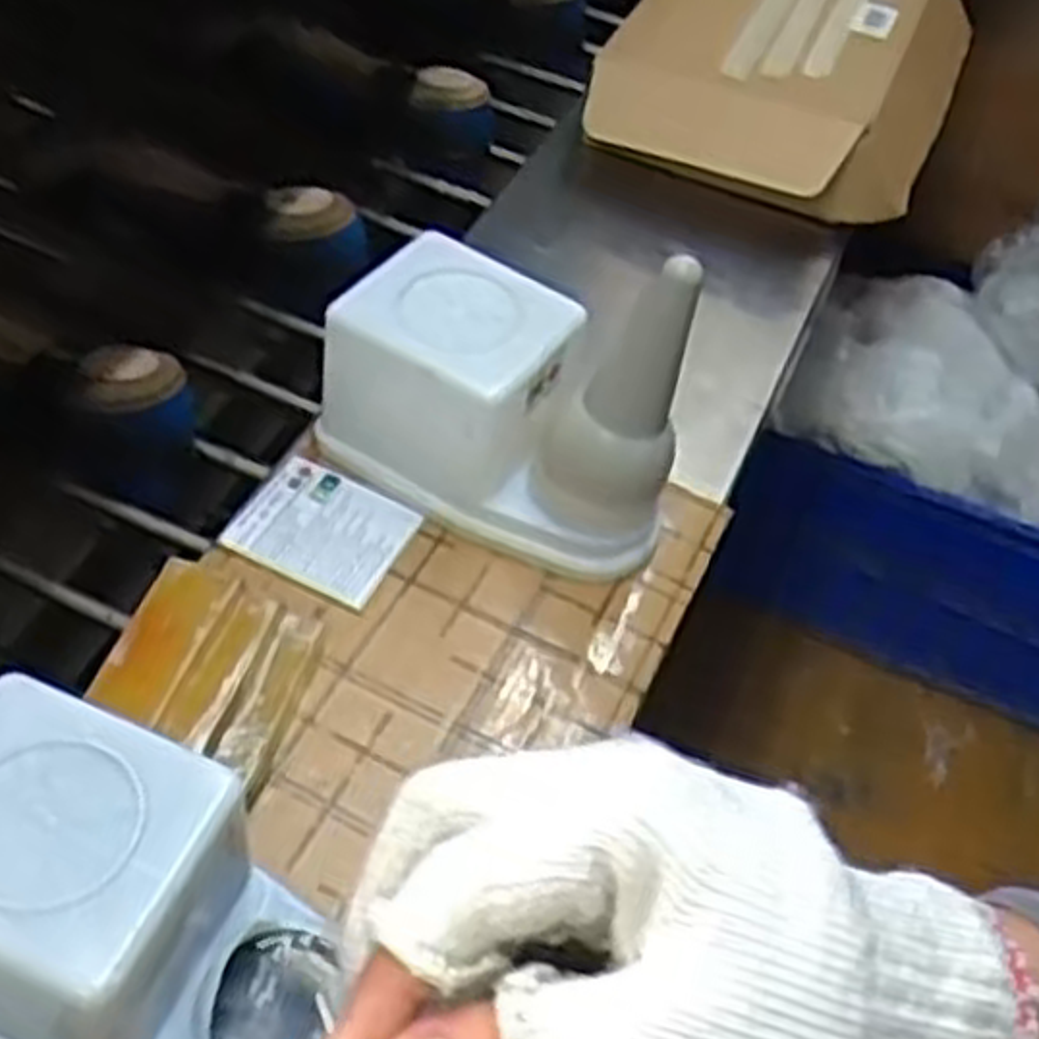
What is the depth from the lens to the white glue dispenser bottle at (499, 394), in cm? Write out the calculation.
Opposite edges: (314, 423), (674, 426)
Real size across the view ≈ 18.9 cm
Apparent size = √((674 - 314)² + (426 - 423)²) = 360 px
Focal length ≈ 1330 px
Distance = focal length × real size / apparent size = 1330 × 18.9 / 360 = 69.8 cm
